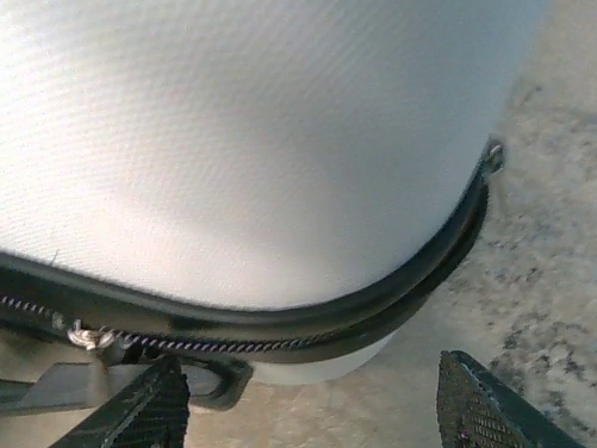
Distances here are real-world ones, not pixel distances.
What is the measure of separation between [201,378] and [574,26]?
1.137ft

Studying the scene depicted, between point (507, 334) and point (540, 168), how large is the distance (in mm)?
102

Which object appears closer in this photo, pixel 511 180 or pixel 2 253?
pixel 2 253

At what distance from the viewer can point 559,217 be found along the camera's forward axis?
237 millimetres

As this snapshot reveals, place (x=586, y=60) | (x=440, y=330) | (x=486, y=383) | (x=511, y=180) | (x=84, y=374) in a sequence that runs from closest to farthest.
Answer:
(x=486, y=383), (x=84, y=374), (x=440, y=330), (x=511, y=180), (x=586, y=60)

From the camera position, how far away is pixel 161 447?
0.083 metres

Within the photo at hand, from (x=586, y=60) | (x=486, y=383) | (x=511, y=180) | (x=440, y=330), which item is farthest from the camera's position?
(x=586, y=60)

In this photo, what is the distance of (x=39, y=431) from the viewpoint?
0.612ft

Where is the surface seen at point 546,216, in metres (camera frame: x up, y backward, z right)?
(0.004, -0.237, 0.128)

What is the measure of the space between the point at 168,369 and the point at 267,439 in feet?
0.375

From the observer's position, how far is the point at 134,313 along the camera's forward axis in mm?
92

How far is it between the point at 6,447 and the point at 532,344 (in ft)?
0.720

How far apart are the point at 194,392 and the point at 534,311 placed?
0.520 ft

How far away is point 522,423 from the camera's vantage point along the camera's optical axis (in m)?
0.064

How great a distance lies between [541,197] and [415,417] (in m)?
0.135

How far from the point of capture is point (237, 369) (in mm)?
127

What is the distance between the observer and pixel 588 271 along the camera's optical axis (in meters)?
0.220

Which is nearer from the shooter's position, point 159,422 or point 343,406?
point 159,422

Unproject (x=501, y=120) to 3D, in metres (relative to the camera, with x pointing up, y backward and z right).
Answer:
(0.061, -0.274, 0.121)

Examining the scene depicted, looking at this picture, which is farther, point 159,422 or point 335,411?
point 335,411

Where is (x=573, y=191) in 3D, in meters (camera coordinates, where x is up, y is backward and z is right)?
(0.017, -0.245, 0.147)

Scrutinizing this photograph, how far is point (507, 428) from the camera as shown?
63 millimetres

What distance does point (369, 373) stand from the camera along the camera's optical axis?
7.74 inches
